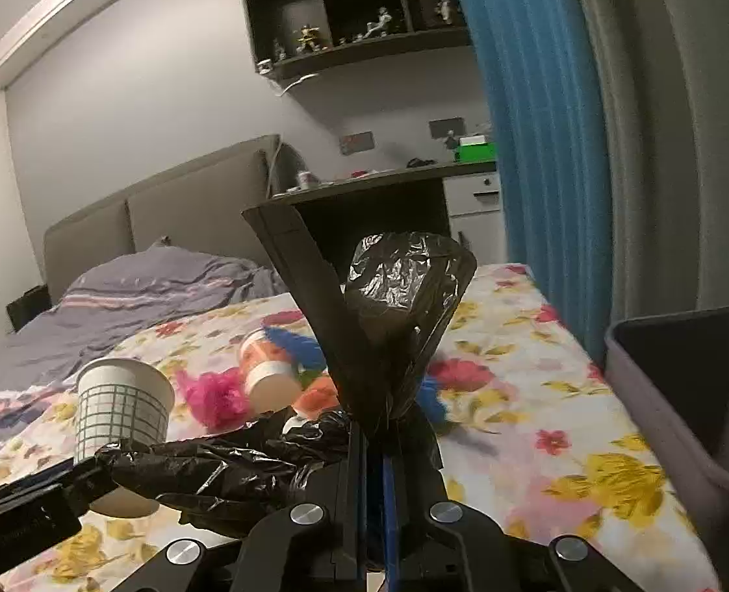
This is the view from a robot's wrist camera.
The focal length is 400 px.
### For this image, determine the depth of the crumpled black plastic bag seen at (401,317). Use centimeters. Roughly is fine. Say it as you would aloud.
twelve centimetres

### Camera distance of the pink wad seen at (216,398) in centimeters? Roughly is fine. Say it as you would aloud.
thirty-seven centimetres

### Depth ordering question: the spot at pixel (88,337) in front of the spot at pixel (204,60) relative to the camera?
yes

### how far behind the spot at pixel (158,478), depth-wise, is the spot at pixel (647,400) in centimeters? Roughly is fine. Say it as you would aloud.
twelve centimetres

### For my depth test, please say which of the spot at pixel (224,529) and the spot at pixel (294,139) is the farther object.
the spot at pixel (294,139)

